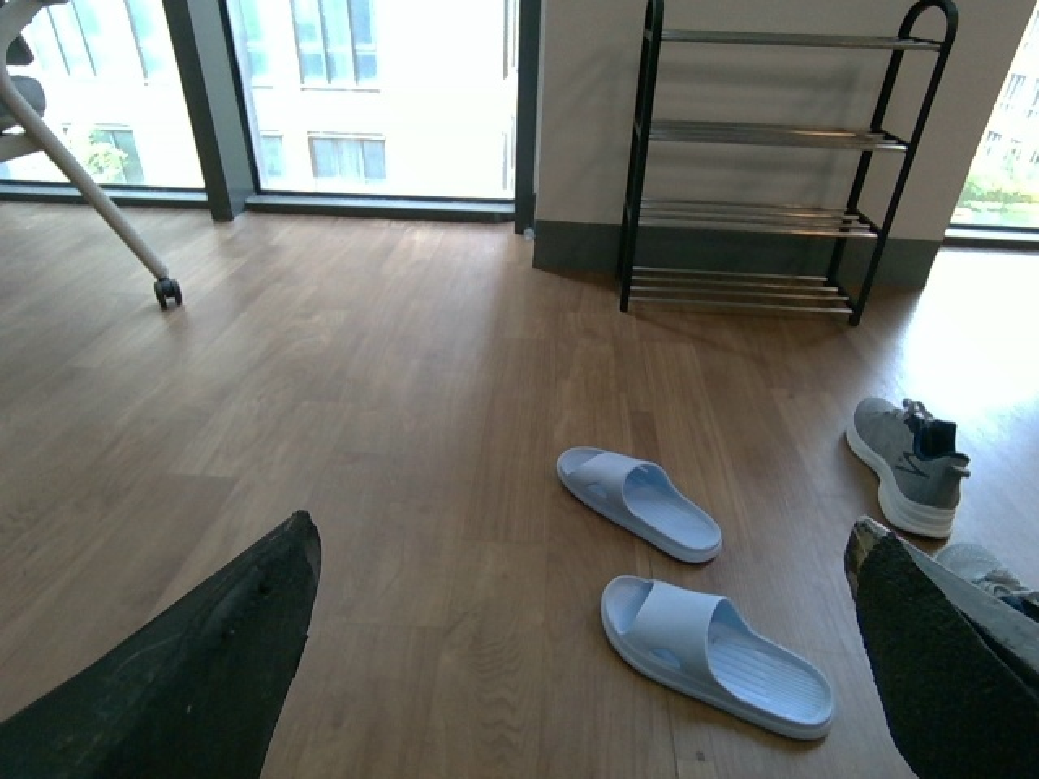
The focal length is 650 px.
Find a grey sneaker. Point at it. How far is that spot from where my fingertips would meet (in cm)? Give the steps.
Where the fingertips would meet: pixel (576, 534), depth ~ 10.2 cm
Grey sneaker: pixel (906, 445), depth ~ 79.6 cm
Ahead = object depth - fingertip depth = 79.6 - 10.2 = 69.4 cm
Right of the fingertips ~ 47.0 cm
Down from the fingertips ~ 3.8 cm
Distance = sqrt(ahead**2 + right**2 + down**2) = sqrt(69.4**2 + 47.0**2 + 3.8**2) = 83.9 cm
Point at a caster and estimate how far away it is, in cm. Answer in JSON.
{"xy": [168, 288], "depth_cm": 135.4}
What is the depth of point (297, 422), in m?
0.970
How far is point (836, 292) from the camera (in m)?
1.338
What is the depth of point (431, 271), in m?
1.472
